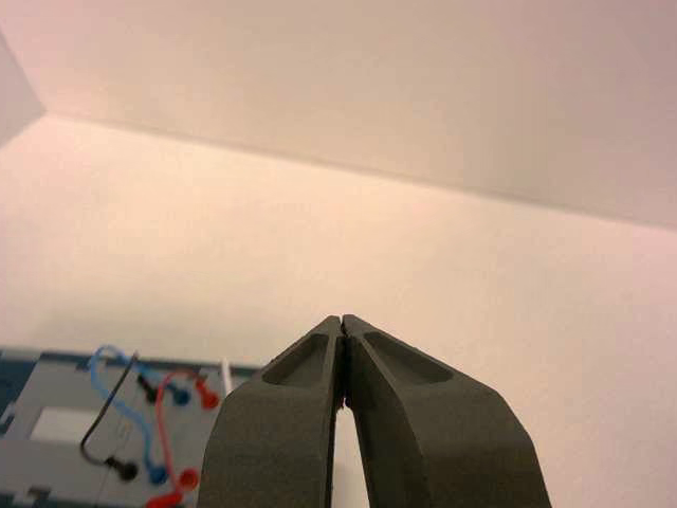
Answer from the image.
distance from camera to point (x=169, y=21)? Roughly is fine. 56 cm
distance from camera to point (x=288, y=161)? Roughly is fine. 66 cm
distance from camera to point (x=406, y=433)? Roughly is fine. 7 cm
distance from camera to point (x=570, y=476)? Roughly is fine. 38 cm
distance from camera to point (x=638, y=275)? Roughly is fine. 51 cm
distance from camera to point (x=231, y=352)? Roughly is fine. 46 cm
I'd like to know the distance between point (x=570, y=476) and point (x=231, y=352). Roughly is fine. 33 cm
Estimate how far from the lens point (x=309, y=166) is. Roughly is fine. 65 cm
